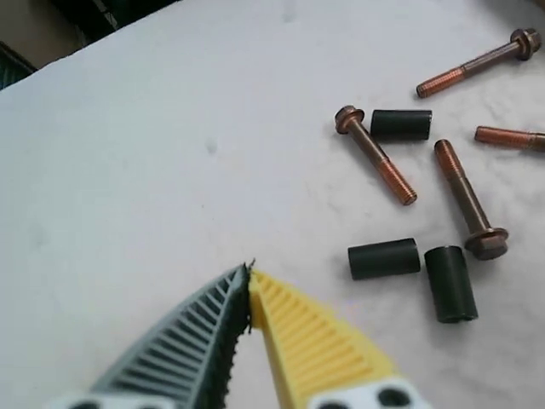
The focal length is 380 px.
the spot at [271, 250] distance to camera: 9 inches
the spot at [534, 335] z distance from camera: 7 inches
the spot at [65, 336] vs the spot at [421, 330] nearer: The spot at [421, 330]
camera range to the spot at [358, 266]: 8 inches
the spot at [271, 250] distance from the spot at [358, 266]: 2 inches
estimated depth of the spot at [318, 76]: 11 inches
